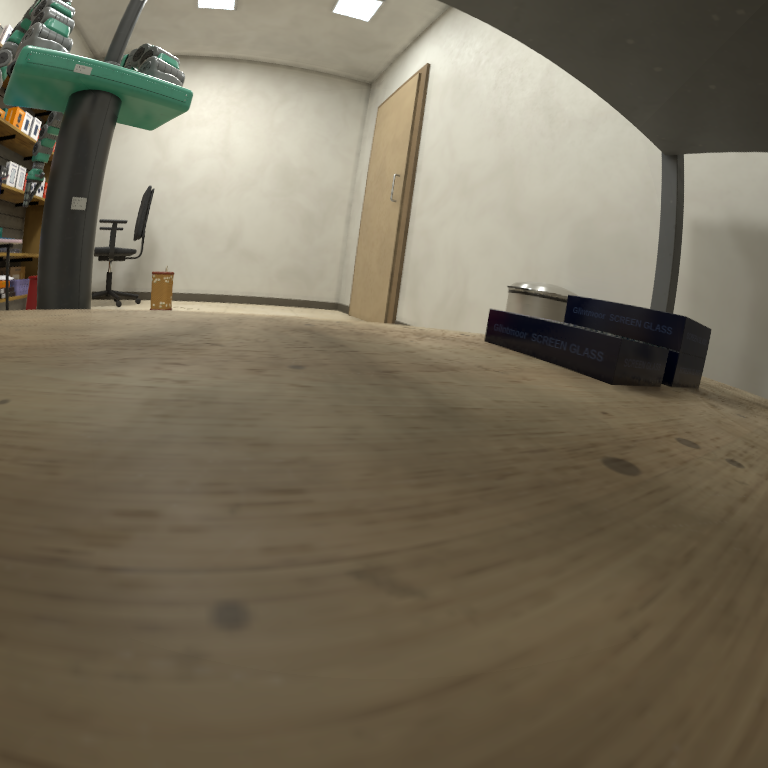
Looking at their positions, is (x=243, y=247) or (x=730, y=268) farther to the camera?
(x=243, y=247)

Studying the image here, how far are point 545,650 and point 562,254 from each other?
1451 mm

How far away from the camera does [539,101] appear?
1.23 metres

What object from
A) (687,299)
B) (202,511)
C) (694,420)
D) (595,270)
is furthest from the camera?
(595,270)

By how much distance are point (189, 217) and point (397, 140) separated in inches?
79.77

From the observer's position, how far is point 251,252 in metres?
3.31

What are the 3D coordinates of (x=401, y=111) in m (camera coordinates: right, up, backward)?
(0.136, 2.115, -2.385)

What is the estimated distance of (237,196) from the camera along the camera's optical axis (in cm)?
309.4

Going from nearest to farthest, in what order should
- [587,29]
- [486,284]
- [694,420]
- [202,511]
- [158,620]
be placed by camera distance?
[158,620] → [202,511] → [694,420] → [587,29] → [486,284]

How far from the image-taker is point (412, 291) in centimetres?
233.2

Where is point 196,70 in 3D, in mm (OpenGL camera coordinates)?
(-1859, 3108, -2472)

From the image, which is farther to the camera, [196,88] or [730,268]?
[196,88]

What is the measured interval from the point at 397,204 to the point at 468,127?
0.83m

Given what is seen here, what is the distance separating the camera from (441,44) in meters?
1.90

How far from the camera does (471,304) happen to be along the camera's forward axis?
5.799 ft

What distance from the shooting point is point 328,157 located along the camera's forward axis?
3.30m

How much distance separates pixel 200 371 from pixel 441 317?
194.6 centimetres

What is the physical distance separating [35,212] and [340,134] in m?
2.99

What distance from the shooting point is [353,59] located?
8.806 feet

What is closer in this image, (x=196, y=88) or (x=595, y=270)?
(x=595, y=270)

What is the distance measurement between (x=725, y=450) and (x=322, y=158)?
3980 millimetres

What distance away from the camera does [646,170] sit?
0.85 metres

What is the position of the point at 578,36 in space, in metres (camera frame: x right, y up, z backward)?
(0.281, 0.501, -0.322)
